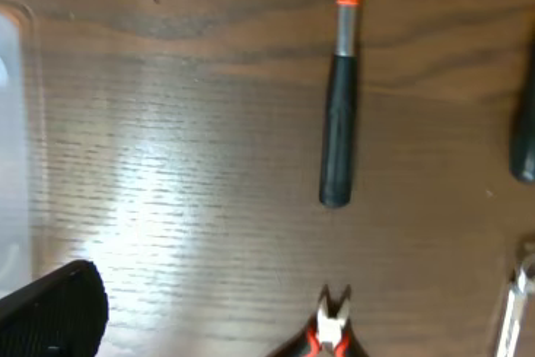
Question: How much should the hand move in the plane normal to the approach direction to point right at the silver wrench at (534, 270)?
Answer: Move the gripper 12.8 centimetres right and 12.4 centimetres down.

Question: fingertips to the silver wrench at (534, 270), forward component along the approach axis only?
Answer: 14.8 centimetres from the fingertips.

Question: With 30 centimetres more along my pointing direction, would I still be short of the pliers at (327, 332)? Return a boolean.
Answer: false

